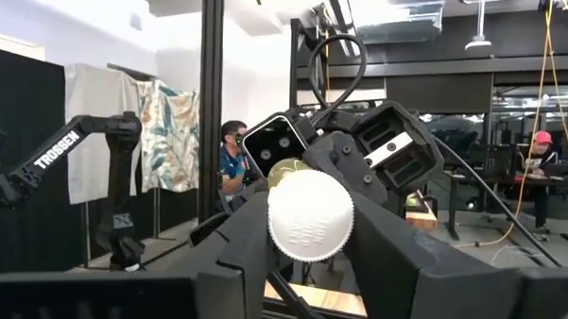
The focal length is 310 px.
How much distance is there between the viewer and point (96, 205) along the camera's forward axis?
3077mm

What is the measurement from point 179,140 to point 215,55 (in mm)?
3569

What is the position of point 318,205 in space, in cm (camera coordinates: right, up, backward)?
(1.0, -1.4, -9.2)

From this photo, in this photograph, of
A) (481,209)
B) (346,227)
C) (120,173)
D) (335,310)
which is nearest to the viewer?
(346,227)

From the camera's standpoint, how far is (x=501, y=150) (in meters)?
3.60

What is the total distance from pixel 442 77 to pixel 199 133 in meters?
3.89

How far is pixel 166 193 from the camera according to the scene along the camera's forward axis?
3836mm

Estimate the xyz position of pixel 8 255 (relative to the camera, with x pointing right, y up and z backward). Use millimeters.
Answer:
(-2125, -740, -2364)

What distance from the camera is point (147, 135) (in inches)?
143.19

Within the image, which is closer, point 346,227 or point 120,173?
point 346,227

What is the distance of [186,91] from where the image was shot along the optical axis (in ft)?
12.95

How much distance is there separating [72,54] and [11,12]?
21.02 inches

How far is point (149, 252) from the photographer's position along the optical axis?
325.4 cm

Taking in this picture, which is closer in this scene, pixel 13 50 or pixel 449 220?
pixel 13 50

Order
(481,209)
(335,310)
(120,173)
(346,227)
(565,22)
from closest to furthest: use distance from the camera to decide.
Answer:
(346,227) < (335,310) < (120,173) < (565,22) < (481,209)

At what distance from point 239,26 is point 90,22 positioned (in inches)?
63.80

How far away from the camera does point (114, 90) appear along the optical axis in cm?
320.1

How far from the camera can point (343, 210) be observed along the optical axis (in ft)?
0.30

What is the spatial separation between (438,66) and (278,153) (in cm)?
410.4

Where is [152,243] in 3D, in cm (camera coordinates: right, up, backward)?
(-149.6, -95.1, -350.6)

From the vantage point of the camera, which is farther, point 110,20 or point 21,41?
point 110,20

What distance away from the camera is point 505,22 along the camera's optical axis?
3.45 metres

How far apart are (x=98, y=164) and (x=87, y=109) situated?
567mm
